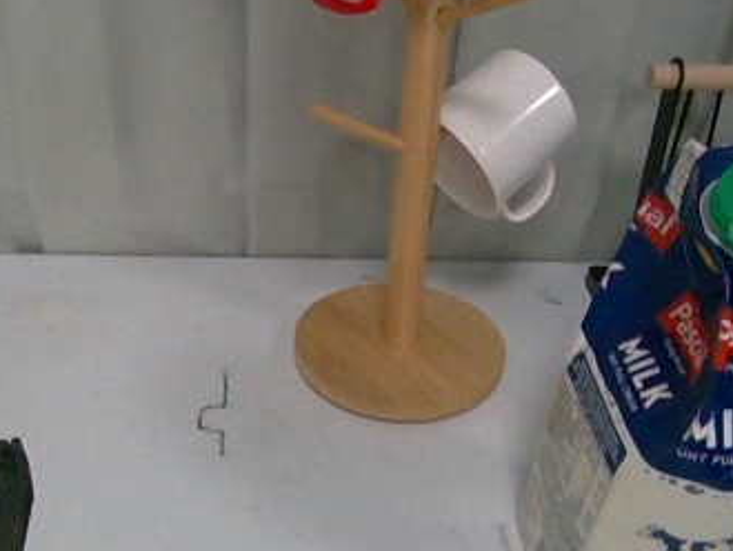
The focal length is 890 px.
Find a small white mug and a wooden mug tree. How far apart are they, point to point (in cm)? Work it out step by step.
Small white mug: at (509, 116), depth ≈ 45.5 cm
Wooden mug tree: at (396, 349), depth ≈ 51.7 cm
Offset across the image ≈ 13.6 cm
Depth offset = 51.7 - 45.5 = 6.2 cm
Total distance = sqrt(offset across the image^2 + depth offset^2) = sqrt(13.6^2 + 6.2^2) = 14.9 cm
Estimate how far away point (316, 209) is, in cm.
59.4
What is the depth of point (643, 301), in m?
0.34
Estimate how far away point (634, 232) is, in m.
0.36
